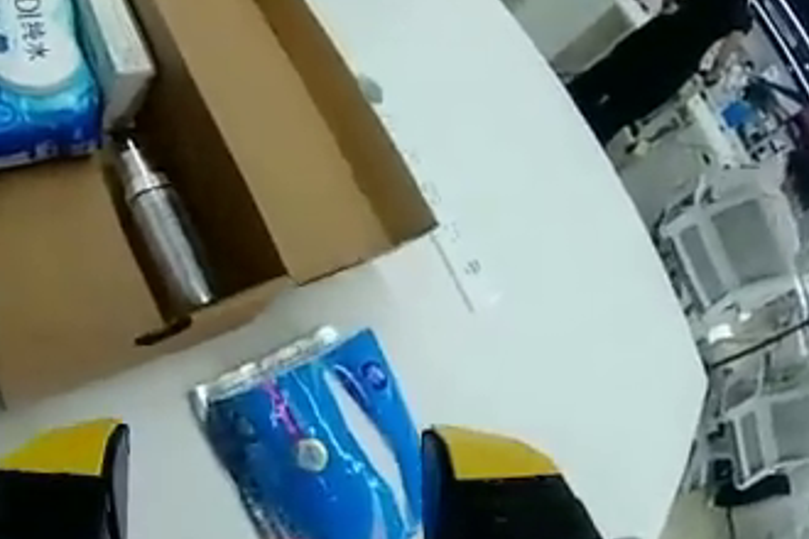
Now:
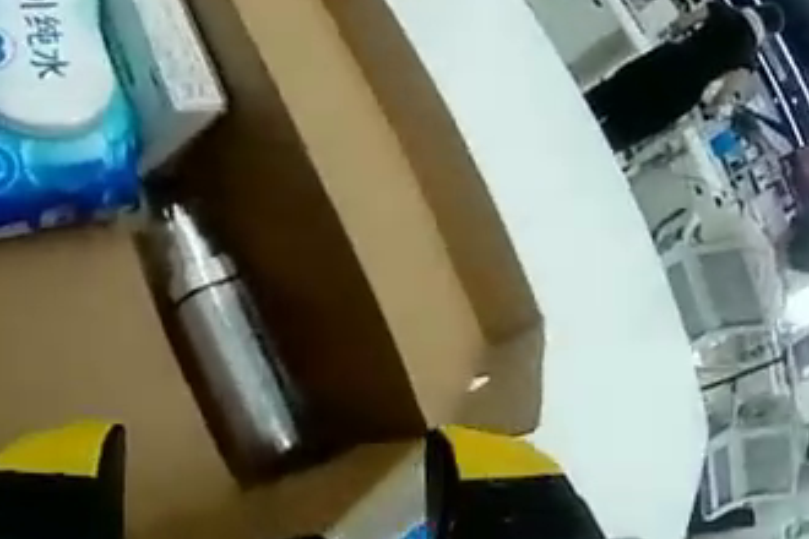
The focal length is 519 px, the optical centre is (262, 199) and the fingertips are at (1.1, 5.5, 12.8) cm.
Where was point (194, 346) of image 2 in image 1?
[141, 233]
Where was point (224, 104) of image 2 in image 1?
[153, 69]
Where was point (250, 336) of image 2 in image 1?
[176, 223]
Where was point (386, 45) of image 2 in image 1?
[296, 21]
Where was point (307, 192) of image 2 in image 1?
[203, 120]
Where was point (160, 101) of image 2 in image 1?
[109, 70]
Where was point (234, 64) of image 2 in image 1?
[160, 43]
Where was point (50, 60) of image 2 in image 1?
[37, 48]
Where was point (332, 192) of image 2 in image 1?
[217, 117]
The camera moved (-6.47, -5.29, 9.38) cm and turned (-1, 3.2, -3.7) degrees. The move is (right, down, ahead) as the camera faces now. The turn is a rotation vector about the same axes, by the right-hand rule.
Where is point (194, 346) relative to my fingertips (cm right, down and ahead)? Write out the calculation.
In image 1: (141, 233)
Lens distortion: small
Corrected for the turn = (141, 233) rotated by (1, -3.2, 3.7) degrees = (108, 215)
Disparity in y = 215 − 346 = -131 px
Pixels from centre = 215 − 199 = 16 px
Depth = (focal length × move down − pixels from centre × move ahead) / disparity = (519 × (-5.29) − 16 × 9.38) / (-131) = (-2745.51 − 150.08) / (-131) = -2895.59 / (-131) = 22.1 cm
Right of the camera ≈ -3.0 cm
Down from the camera ≈ 6.5 cm
From the fingertips = (right, down, depth) − fingertips = (-3.0, 6.5, 22.1) − (1.1, 5.5, 12.8) = (-4.1, 1.0, 9.3) cm
Between the fingers? no
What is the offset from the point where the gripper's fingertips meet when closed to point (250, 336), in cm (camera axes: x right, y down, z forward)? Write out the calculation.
In image 1: (176, 223)
Lens distortion: small
Corrected for the turn = (176, 223) rotated by (1, -3.2, 3.7) degrees = (145, 208)
Disparity in y = 208 − 336 = -128 px
Pixels from centre = 208 − 199 = 9 px
Depth = (focal length × move down − pixels from centre × move ahead) / disparity = (519 × (-5.29) − 9 × 9.38) / (-128) = (-2745.51 − 84.42) / (-128) = -2829.93 / (-128) = 22.1 cm
Right of the camera ≈ -0.5 cm
Down from the camera ≈ 6.0 cm
From the fingertips = (right, down, depth) − fingertips = (-0.5, 6.0, 22.1) − (1.1, 5.5, 12.8) = (-1.6, 0.5, 9.3) cm
Between the fingers? no
